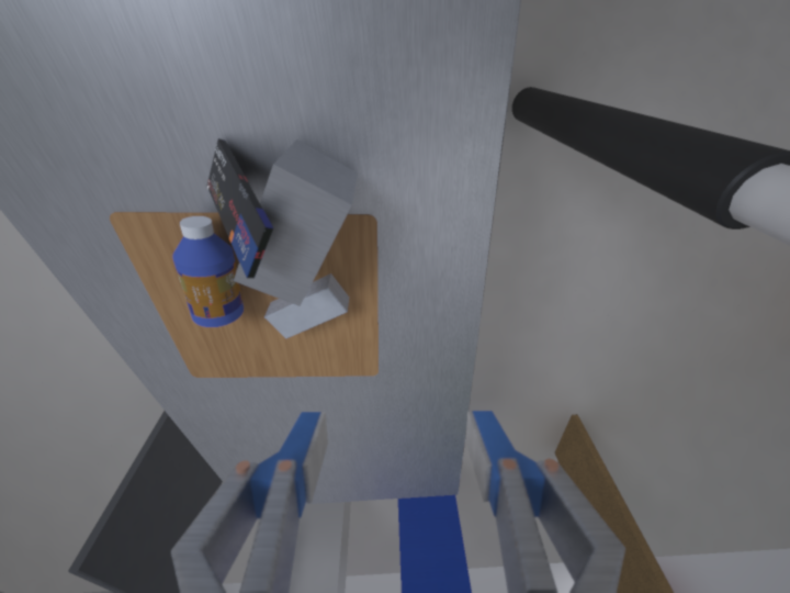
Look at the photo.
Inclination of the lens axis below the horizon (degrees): 53
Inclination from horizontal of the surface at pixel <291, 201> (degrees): 0
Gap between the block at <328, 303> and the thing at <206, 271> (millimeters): 28
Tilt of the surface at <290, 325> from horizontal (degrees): 0
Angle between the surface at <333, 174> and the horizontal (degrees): 90
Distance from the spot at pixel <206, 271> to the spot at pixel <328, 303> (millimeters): 142
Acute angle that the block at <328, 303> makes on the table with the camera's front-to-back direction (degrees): 65
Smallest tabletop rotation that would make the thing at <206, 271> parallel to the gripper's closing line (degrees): 82
